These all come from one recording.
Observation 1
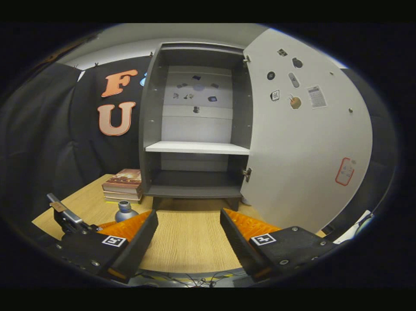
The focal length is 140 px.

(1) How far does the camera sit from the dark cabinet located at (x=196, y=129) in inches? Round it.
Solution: 28 inches.
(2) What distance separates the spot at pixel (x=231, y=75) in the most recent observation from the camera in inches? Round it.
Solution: 27 inches.
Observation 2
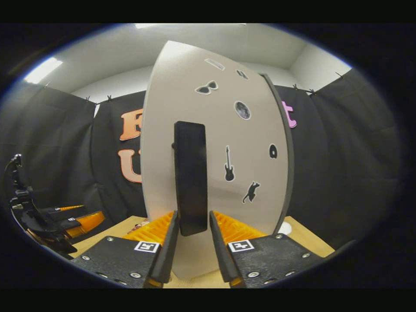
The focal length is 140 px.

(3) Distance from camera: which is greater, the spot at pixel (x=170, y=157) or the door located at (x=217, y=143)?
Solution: The door located at (x=217, y=143).
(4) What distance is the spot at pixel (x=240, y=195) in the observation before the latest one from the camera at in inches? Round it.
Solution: 21 inches.
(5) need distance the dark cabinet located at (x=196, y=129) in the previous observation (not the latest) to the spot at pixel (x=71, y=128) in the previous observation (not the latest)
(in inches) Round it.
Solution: 37 inches.
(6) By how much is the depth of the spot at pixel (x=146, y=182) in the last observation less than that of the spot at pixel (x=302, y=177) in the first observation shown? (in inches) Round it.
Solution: 4 inches.
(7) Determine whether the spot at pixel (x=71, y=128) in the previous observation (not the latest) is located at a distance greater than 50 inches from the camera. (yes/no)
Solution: No.
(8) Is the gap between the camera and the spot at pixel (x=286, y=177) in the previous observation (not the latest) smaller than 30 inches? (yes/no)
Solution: Yes.
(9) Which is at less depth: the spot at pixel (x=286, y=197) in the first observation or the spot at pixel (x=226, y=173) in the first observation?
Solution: The spot at pixel (x=286, y=197) in the first observation.
